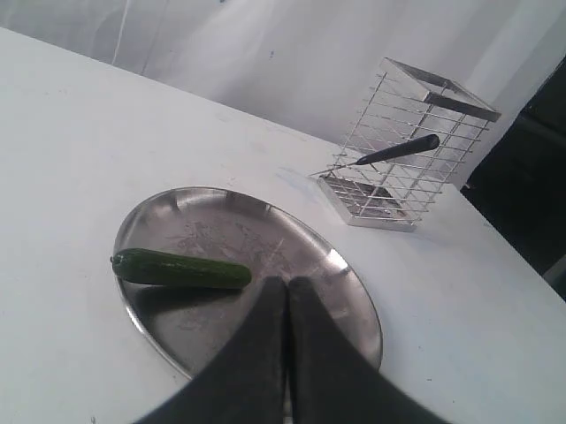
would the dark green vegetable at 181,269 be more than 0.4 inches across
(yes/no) yes
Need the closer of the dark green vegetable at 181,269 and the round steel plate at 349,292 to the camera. dark green vegetable
